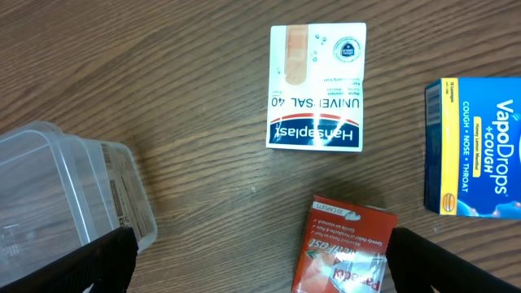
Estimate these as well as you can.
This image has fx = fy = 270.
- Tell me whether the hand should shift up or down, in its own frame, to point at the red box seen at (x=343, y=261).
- In gripper coordinates, the vertical direction toward the red box seen at (x=343, y=261) is down.
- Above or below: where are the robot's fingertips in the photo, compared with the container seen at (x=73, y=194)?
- The robot's fingertips appear below the container seen at (x=73, y=194) in the photo.
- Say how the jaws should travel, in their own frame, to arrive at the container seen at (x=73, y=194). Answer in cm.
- The gripper should go 13 centimetres left, 3 centimetres down and 8 centimetres forward.
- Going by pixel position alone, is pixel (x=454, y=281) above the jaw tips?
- No.
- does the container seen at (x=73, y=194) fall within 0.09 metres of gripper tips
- No
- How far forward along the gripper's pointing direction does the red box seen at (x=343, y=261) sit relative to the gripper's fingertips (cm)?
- Estimated 9 centimetres.
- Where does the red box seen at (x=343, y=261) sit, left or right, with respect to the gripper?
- I'm going with right.
